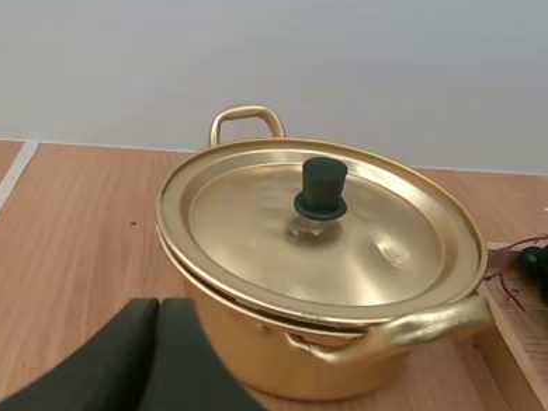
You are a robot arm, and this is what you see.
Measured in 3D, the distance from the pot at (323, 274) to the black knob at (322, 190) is 0.047 m.
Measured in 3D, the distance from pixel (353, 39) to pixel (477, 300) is 0.285 m.
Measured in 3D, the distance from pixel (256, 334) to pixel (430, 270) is 0.091 m.
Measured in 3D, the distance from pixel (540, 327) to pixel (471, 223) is 0.088 m.
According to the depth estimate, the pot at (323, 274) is 0.251 m from the camera.
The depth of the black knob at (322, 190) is 0.277 m.
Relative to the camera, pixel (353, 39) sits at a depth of 0.447 m.
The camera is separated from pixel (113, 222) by 0.386 m.
